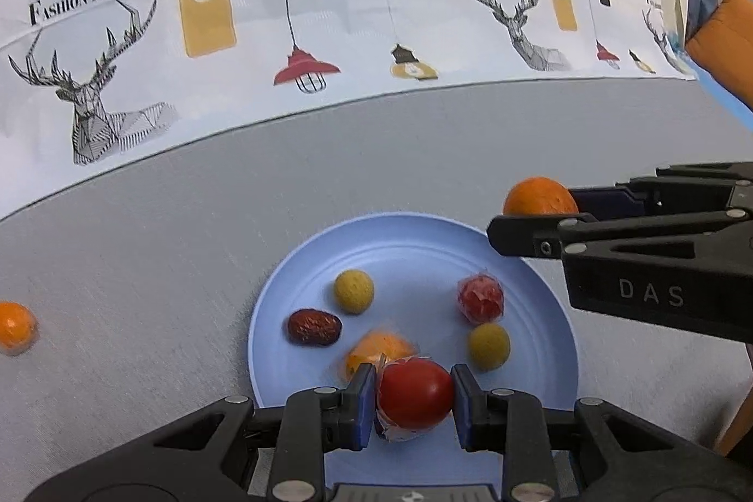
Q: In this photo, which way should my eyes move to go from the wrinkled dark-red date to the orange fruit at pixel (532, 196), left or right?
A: right
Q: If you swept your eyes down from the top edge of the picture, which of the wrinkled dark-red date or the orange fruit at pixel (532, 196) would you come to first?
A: the orange fruit
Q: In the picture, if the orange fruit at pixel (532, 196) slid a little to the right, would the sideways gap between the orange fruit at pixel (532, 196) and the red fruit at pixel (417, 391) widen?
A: yes
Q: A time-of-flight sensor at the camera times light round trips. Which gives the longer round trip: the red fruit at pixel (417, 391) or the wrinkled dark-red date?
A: the wrinkled dark-red date
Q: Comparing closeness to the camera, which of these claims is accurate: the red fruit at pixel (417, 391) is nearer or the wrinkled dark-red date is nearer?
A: the red fruit is nearer
